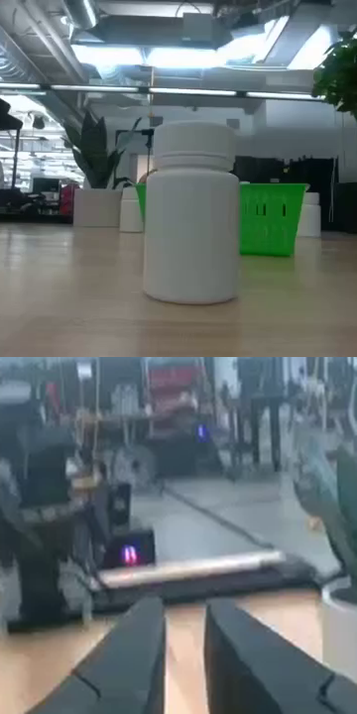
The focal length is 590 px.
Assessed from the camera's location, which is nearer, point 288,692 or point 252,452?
point 288,692

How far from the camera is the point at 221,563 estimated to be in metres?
0.938

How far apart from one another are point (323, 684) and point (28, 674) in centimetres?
59.1

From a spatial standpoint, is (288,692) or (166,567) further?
(166,567)

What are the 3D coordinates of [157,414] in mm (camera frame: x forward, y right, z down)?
(4819, -181, -984)

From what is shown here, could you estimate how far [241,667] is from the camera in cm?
8.0

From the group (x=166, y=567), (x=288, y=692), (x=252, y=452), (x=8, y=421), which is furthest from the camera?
(x=252, y=452)

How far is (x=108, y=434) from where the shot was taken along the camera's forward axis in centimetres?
472.6

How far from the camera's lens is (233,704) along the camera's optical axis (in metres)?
0.086

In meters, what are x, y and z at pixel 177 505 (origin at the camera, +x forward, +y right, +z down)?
(5.214, -0.021, -0.263)

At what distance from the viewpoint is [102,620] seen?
0.765 meters

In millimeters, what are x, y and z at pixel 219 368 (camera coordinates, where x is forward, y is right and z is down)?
(4843, 320, -1352)

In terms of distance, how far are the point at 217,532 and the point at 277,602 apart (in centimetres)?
358.3

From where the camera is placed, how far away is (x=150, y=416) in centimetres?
481.0

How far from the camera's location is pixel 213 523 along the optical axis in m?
4.631

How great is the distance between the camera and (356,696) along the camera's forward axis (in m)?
0.069

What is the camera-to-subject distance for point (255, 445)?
504.9 cm

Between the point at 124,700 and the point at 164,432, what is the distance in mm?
4878

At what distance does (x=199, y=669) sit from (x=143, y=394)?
433.4cm

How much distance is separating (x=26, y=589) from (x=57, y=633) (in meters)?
0.069

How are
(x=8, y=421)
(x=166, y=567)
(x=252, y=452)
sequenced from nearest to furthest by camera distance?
(x=8, y=421) < (x=166, y=567) < (x=252, y=452)

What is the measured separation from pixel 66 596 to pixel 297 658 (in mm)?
700
